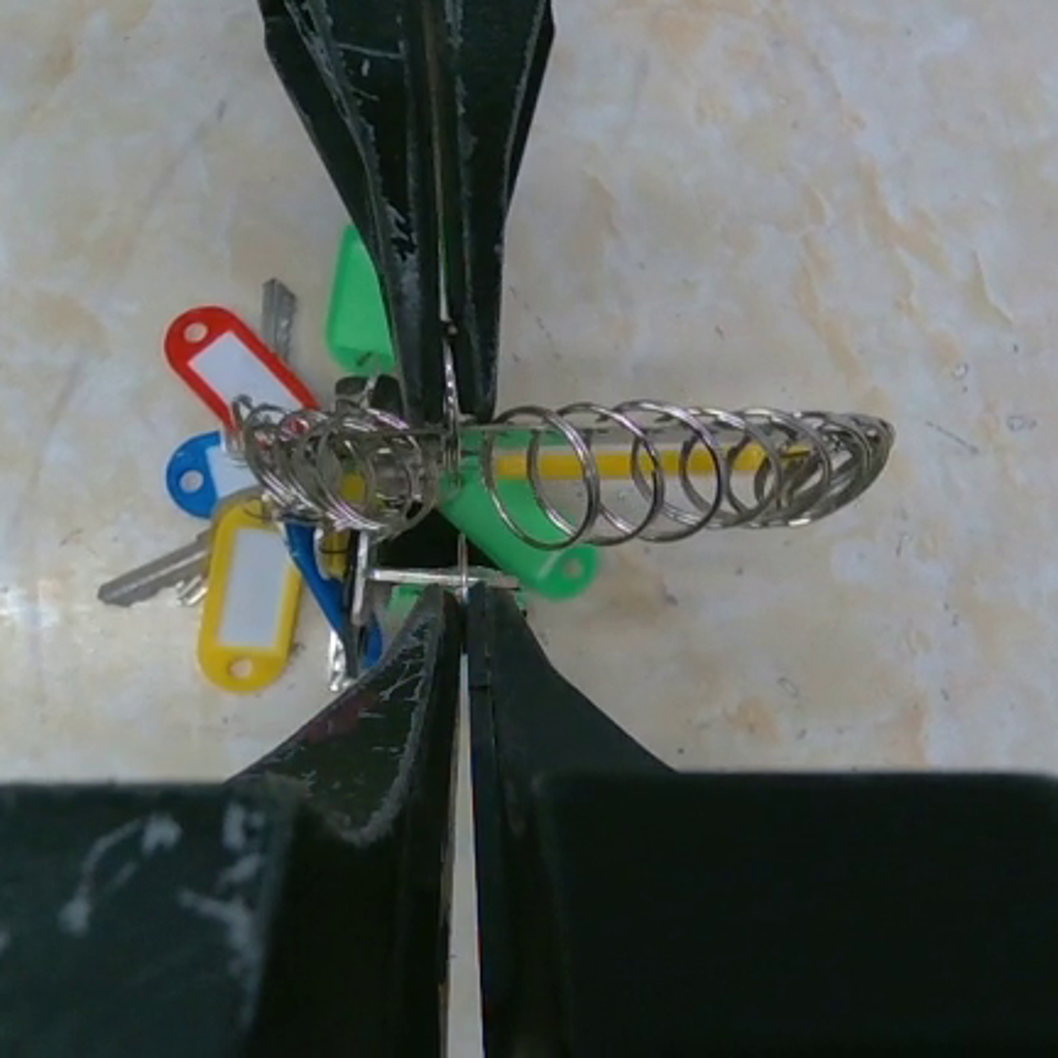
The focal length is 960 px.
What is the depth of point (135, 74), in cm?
26.6
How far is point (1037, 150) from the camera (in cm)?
32.1
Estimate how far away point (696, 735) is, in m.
0.26
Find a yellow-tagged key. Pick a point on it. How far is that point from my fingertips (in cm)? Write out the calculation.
Where the fingertips would meet: at (472, 609), depth ≈ 14.9 cm
Yellow-tagged key: at (255, 581), depth ≈ 24.2 cm
Forward = object depth - fingertip depth = 24.2 - 14.9 = 9.3 cm
Right of the fingertips ≈ -5.7 cm
Down from the fingertips ≈ 0.6 cm
Distance = sqrt(forward^2 + right^2 + down^2) = sqrt(9.3^2 + (-5.7)^2 + 0.6^2) = 10.9 cm
